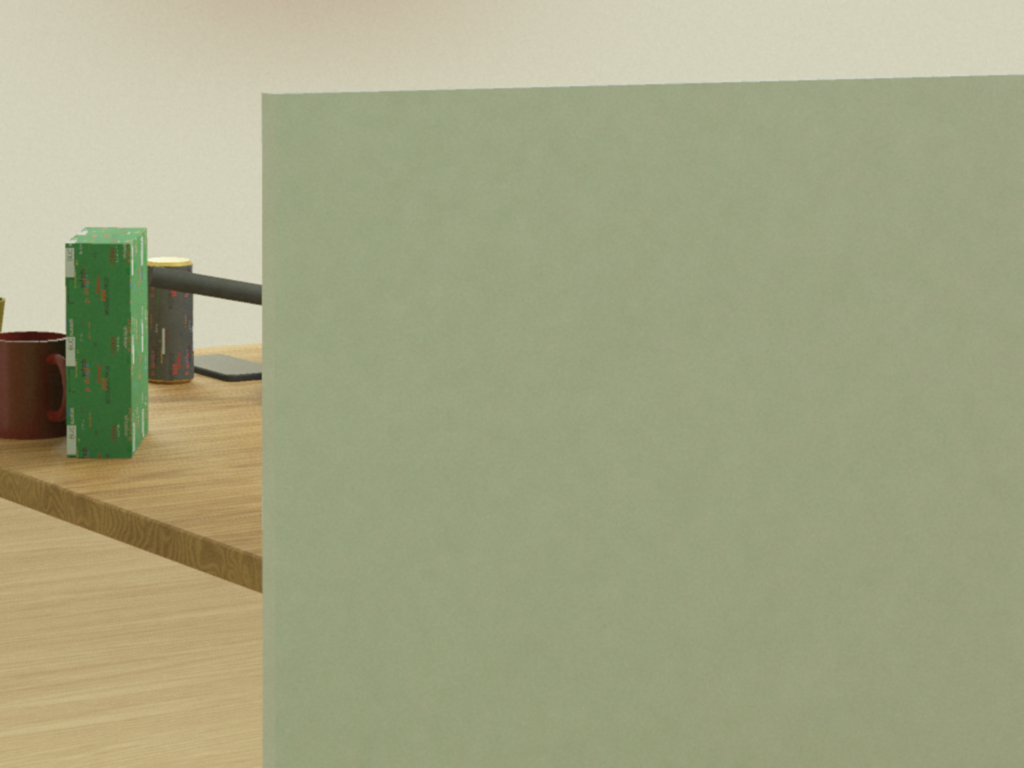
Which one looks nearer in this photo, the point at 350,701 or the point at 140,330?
the point at 350,701

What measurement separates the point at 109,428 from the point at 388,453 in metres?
0.507

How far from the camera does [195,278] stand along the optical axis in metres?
3.184

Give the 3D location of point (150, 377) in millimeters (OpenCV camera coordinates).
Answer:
(-393, -7, 3344)

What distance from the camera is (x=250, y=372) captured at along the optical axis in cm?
338.3

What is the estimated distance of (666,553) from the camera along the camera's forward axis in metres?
2.630

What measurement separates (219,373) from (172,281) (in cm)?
22.4

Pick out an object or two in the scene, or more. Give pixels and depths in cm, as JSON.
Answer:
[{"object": "phone", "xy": [227, 368], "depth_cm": 341.1}, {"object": "can", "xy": [170, 329], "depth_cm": 332.9}]

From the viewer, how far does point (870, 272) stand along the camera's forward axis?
272.1cm

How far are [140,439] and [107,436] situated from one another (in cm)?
8.2

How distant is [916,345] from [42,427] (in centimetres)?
85.1

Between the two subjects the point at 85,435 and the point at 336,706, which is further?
the point at 85,435

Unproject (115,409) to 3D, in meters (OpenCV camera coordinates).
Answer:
(-0.371, 0.024, 2.877)

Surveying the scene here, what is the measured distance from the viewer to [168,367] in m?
3.335

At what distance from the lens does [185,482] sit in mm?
2767

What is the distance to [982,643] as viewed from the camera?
9.378ft

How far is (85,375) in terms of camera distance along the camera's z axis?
287.1 cm

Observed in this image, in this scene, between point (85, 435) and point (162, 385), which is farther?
point (162, 385)
